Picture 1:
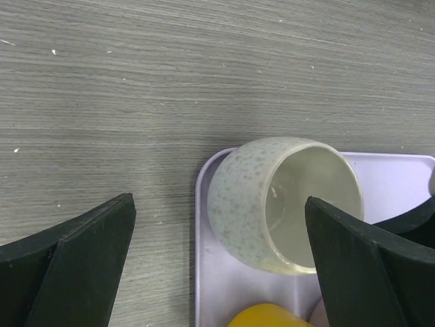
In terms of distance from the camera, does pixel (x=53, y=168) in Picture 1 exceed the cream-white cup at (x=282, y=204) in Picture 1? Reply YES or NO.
NO

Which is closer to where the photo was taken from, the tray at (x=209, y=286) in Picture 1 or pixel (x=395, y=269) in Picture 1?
Pixel (x=395, y=269) in Picture 1

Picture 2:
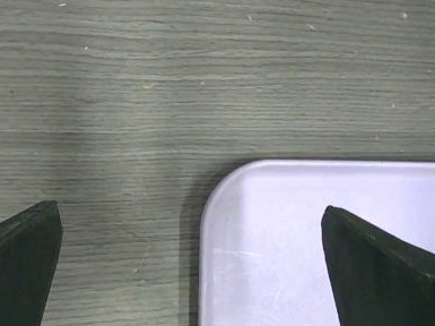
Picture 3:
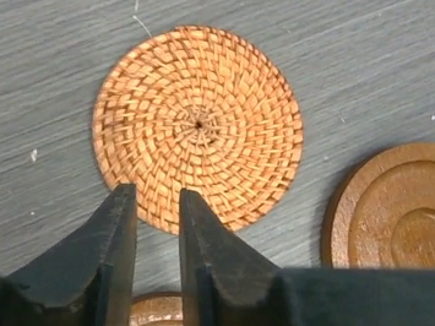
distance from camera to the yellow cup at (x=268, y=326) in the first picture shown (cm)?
20.9 centimeters

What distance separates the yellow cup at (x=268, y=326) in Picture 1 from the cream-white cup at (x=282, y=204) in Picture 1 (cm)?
9.3 centimeters

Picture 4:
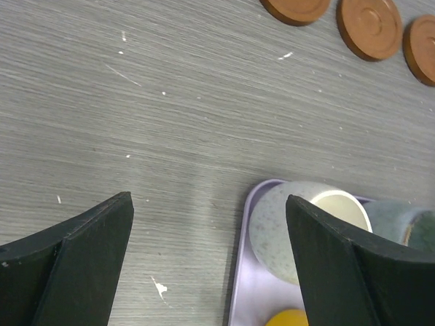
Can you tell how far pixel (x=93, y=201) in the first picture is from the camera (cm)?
21.0 centimeters

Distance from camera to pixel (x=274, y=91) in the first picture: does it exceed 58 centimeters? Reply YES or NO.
NO

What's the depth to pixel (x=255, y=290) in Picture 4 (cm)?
29.2 centimeters

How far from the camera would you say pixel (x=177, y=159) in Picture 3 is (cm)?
23.7 centimeters

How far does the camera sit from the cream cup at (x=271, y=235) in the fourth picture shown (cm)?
23.7 centimeters

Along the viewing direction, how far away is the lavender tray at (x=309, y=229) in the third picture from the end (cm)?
23.5 centimeters

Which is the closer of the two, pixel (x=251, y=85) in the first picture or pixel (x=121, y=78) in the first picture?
Pixel (x=121, y=78) in the first picture

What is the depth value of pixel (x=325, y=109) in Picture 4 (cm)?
35.7 centimeters

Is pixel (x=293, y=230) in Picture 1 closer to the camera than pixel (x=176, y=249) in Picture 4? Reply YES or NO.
YES

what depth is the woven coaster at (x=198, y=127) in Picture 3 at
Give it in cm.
24.1 centimeters

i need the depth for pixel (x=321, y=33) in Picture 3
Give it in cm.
26.7 centimeters

